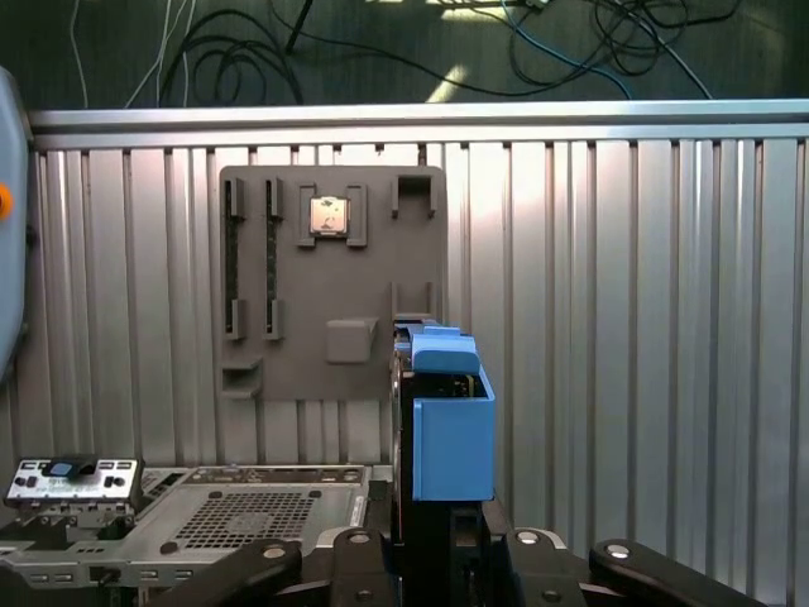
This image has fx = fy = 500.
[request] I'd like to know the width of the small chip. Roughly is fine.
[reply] 34 mm
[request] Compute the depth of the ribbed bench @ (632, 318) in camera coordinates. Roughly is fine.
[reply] 471 mm
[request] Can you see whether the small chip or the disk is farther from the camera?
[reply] the small chip
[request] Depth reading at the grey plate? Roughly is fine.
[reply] 464 mm
